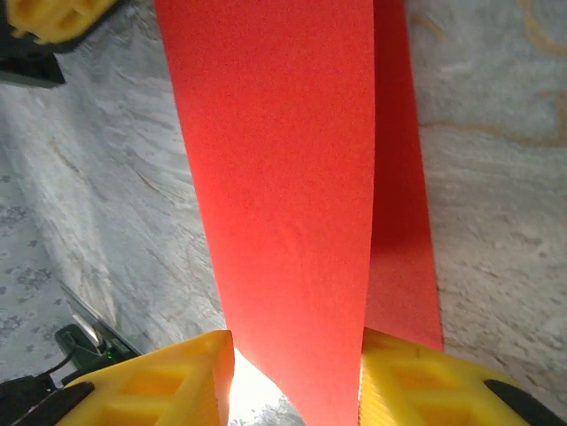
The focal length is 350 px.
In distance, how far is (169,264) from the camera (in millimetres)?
218

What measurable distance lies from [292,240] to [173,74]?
0.085m

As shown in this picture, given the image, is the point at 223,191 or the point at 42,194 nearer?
the point at 223,191

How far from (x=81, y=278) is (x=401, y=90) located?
490 millimetres

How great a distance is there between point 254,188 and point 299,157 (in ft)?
0.091

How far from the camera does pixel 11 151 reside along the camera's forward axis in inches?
19.76

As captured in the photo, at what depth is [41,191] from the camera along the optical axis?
17.62 inches

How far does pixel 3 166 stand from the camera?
559mm

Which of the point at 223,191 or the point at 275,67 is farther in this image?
the point at 223,191

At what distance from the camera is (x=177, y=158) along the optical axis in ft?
0.542

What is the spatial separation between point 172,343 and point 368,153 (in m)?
0.244

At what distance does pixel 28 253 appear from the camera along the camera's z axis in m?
0.591

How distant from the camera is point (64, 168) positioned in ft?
1.056

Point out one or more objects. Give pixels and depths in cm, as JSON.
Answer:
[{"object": "paper", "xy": [283, 177], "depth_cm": 11.5}]

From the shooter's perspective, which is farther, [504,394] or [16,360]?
[16,360]

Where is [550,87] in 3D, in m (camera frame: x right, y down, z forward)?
(0.048, -0.023, 0.062)

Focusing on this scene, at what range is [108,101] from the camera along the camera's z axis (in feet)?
0.656

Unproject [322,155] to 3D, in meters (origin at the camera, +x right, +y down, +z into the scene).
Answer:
(0.011, -0.017, 0.101)
